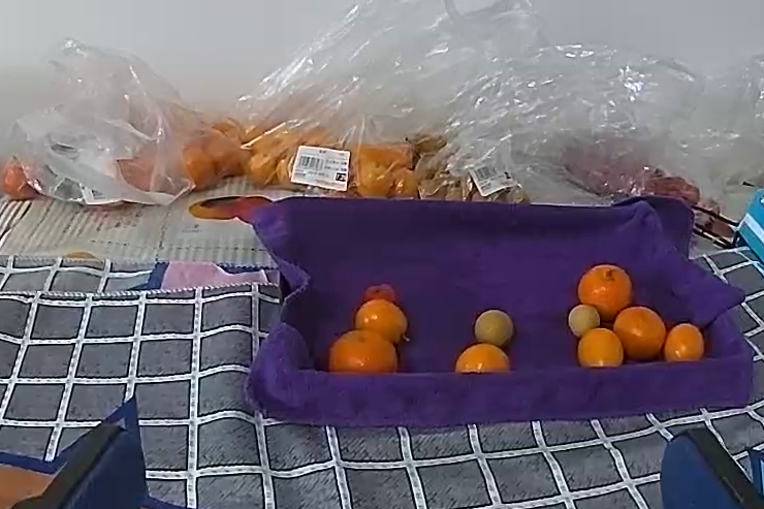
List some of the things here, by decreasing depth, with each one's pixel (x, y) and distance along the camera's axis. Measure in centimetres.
purple fabric tray: [446, 263]; 51.5 cm
orange fruit: [607, 288]; 45.7 cm
orange fruit: [641, 331]; 42.8 cm
green round fruit: [494, 326]; 42.5 cm
orange fruit: [685, 342]; 41.9 cm
orange fruit: [383, 318]; 41.1 cm
orange fruit: [599, 347]; 40.8 cm
orange fruit: [478, 357]; 38.4 cm
orange fruit: [356, 351]; 37.4 cm

